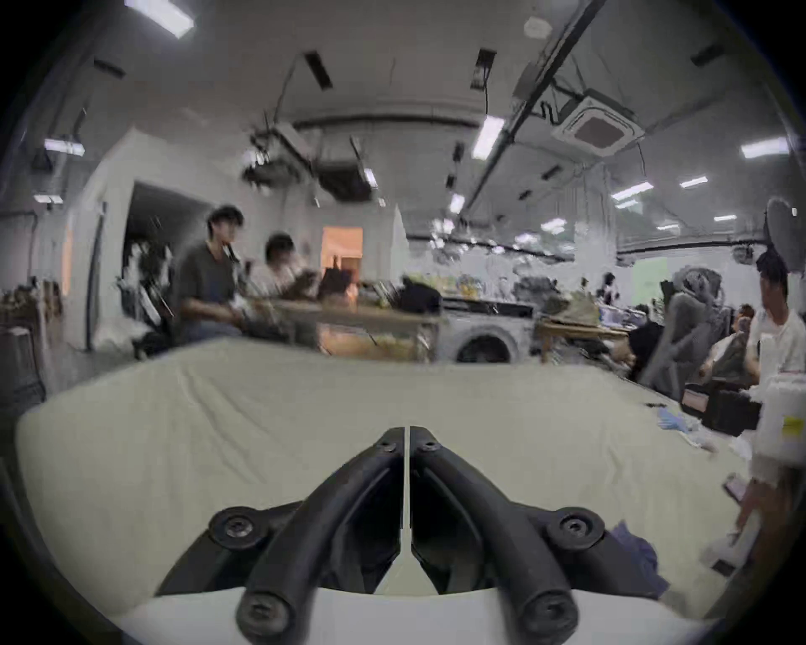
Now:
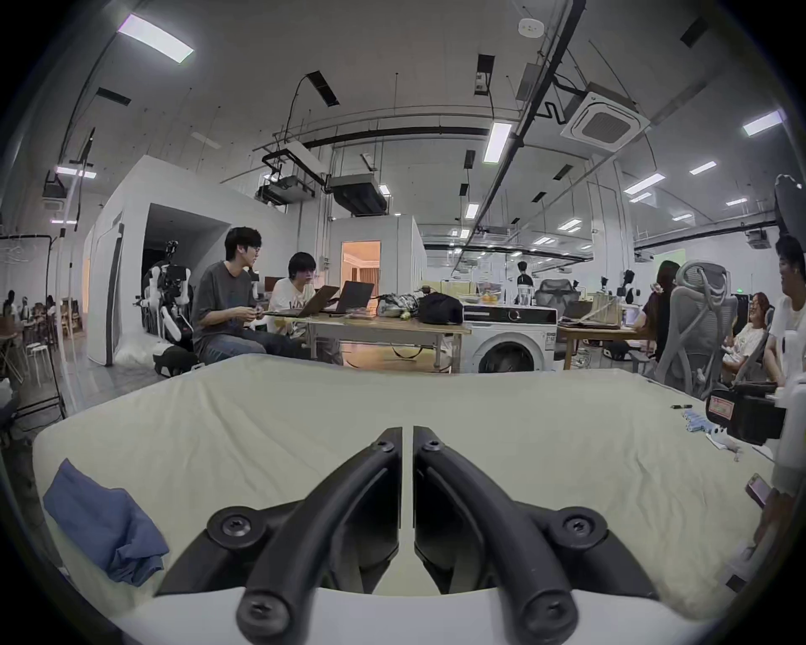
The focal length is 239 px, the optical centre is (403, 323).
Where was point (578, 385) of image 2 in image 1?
[559, 382]
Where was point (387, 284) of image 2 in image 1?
[367, 273]
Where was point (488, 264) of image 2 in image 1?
[470, 258]
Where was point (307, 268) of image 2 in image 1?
[285, 250]
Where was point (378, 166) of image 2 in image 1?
[366, 153]
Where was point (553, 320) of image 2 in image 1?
[530, 316]
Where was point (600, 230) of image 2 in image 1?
[583, 233]
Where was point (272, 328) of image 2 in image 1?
[251, 312]
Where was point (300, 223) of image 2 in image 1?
[284, 207]
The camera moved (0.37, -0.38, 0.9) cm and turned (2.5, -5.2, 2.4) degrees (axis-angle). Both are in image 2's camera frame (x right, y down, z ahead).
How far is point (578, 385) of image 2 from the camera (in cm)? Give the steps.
Match in image 1: (559, 382)
Lens distortion: too large to triangulate
Estimated depth ≈ 74.7 cm
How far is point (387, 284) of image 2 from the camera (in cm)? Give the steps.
Match in image 1: (367, 273)
Lens distortion: small
With the camera's turn undone = (367, 273) rotated by (-2.5, 5.2, -2.4) degrees = (387, 285)
Parallax in y = 285 - 284 = 1 px, too small to triangulate
Estimated depth ≈ 629.1 cm
